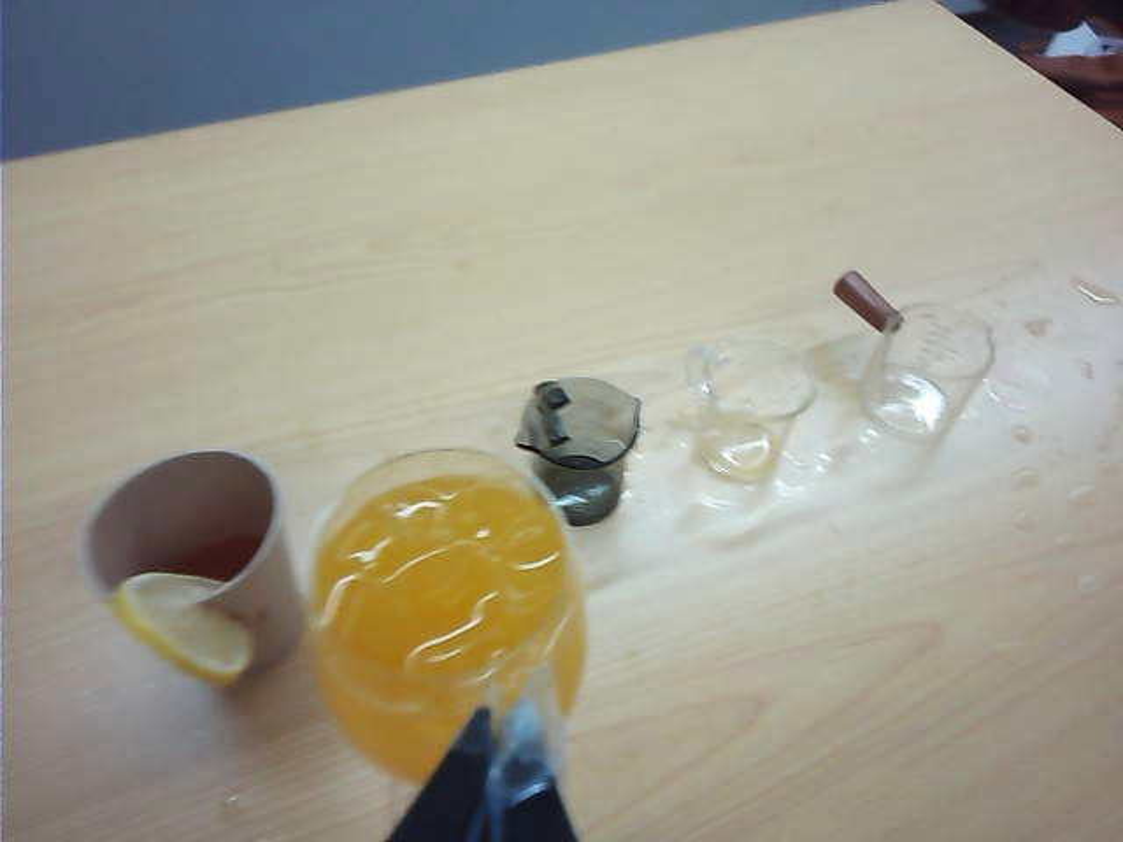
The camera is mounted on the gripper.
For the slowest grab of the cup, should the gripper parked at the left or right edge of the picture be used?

right

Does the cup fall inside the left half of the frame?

yes

